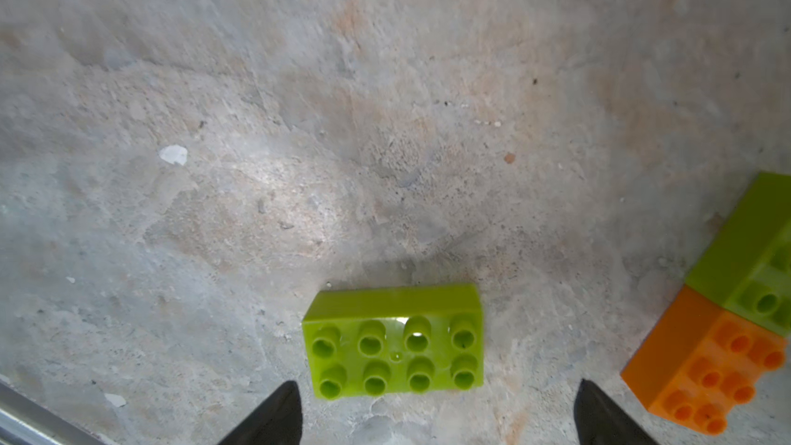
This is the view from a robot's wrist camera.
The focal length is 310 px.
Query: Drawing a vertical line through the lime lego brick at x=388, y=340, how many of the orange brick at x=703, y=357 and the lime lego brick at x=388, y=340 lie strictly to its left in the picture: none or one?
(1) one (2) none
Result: (2) none
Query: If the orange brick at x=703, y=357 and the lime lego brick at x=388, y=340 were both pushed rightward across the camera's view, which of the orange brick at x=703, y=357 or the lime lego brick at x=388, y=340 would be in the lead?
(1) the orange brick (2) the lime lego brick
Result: (1) the orange brick
